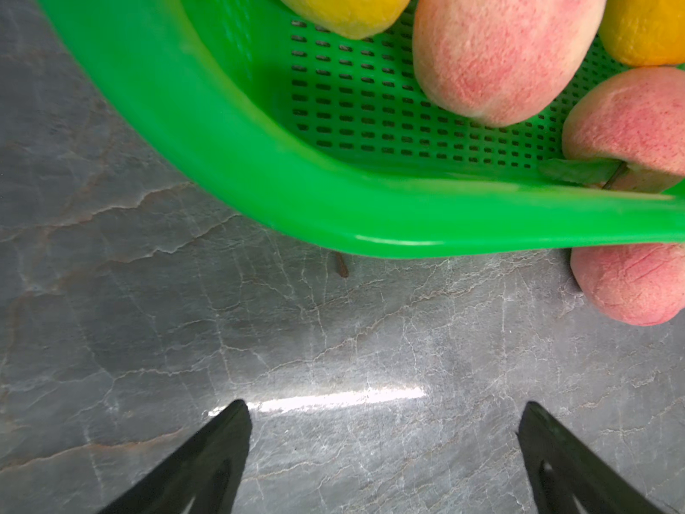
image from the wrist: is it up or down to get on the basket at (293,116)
up
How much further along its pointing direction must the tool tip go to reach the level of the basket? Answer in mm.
~90 mm
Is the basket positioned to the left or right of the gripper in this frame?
left
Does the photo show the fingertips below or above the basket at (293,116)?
below
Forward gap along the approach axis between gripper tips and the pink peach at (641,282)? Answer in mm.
~82 mm
